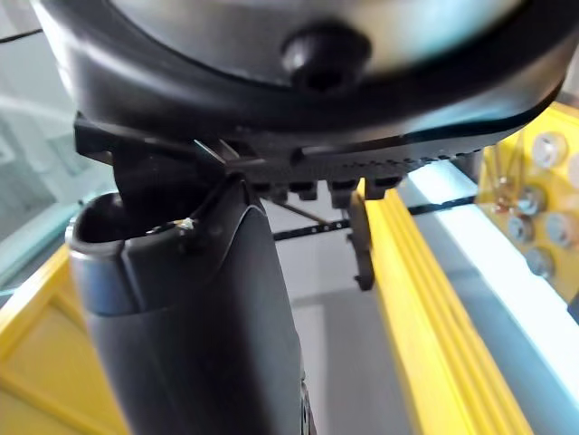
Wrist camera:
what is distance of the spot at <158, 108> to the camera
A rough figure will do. 6 centimeters
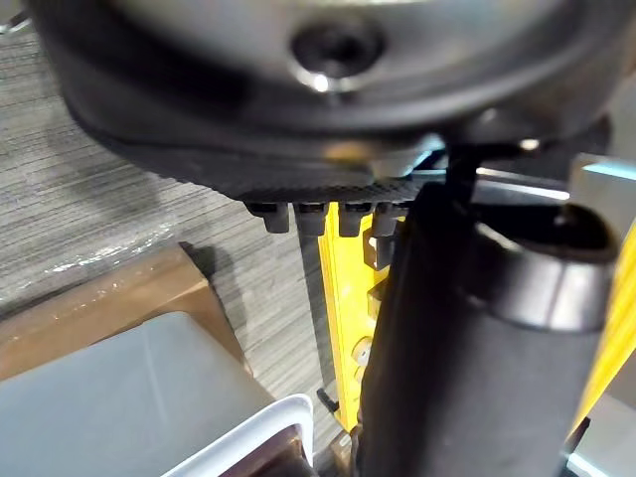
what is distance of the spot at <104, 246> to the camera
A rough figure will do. 63 centimeters
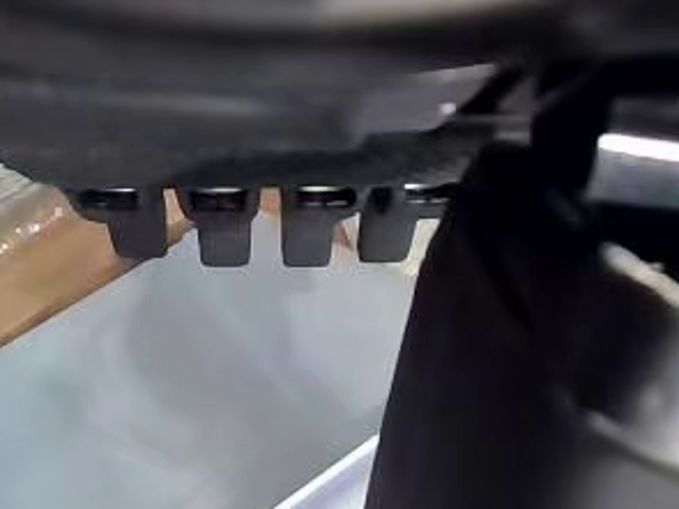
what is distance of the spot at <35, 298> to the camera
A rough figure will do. 52 centimeters
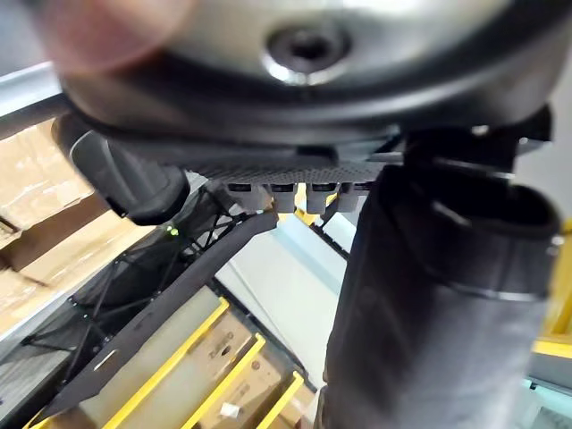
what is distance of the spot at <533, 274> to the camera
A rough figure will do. 5 centimeters
